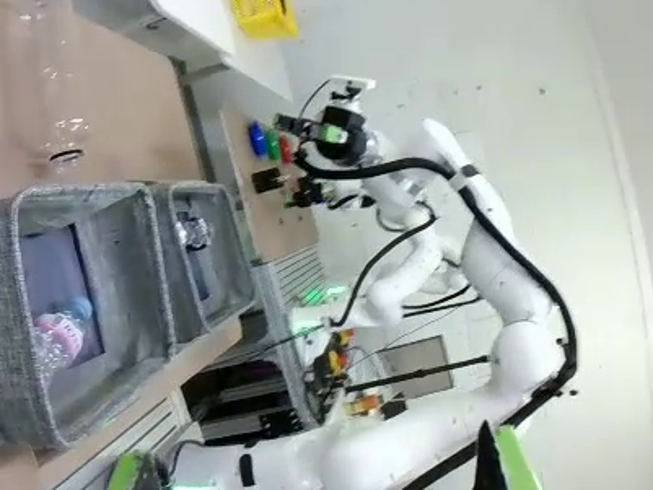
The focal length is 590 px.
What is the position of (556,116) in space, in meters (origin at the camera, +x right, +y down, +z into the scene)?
(1.452, -0.829, 3.505)

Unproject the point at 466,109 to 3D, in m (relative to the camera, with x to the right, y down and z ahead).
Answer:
(0.878, -0.853, 3.582)

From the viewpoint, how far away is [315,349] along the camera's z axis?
2209 millimetres

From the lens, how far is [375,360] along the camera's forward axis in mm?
2794

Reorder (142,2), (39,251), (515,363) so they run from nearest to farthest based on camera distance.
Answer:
(39,251) < (515,363) < (142,2)

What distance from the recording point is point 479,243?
3.200 feet

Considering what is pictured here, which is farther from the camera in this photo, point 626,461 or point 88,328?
point 626,461

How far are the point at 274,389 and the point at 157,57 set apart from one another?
5.148 ft

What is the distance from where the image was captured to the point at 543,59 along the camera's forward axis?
3463 millimetres

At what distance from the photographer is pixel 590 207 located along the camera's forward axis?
3.548 m

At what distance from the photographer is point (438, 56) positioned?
355.8 centimetres

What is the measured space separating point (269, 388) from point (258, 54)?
1.411 m

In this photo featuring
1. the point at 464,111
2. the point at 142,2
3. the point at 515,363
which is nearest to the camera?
the point at 515,363

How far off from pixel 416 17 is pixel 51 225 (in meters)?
3.384

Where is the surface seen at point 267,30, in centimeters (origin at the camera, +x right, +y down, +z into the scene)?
(-23.8, -91.4, 238.9)

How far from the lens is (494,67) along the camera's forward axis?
3.516 m

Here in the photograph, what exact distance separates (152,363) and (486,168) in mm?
3243

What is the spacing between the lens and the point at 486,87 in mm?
3543

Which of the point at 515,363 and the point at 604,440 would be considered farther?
the point at 604,440

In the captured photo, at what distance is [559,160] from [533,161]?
174 mm

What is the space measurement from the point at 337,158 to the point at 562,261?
3.018m

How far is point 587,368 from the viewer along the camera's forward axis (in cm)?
366.4

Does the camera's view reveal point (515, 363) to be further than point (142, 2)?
No
